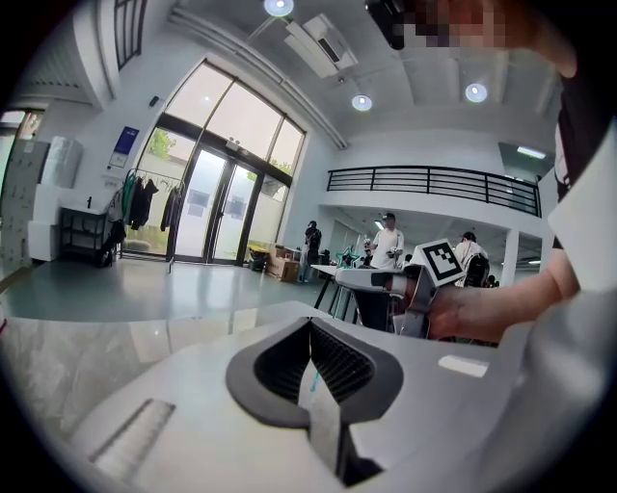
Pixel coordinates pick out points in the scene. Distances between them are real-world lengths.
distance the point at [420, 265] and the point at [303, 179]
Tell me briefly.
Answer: Looks like 4.32 m.
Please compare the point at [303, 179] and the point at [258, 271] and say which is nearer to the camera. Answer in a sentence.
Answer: The point at [258, 271] is closer to the camera.
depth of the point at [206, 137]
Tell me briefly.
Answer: Somewhere near 2.14 m.
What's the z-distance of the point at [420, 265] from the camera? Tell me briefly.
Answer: Somewhere near 0.17 m.
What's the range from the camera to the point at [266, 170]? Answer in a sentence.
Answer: That's 3.37 m.
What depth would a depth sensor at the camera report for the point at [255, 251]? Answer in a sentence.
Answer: It's roughly 3.36 m from the lens.
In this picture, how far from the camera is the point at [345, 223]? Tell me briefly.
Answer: 6.22 m from the camera.
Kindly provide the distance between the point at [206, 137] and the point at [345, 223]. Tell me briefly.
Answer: Roughly 5.60 m in a straight line.
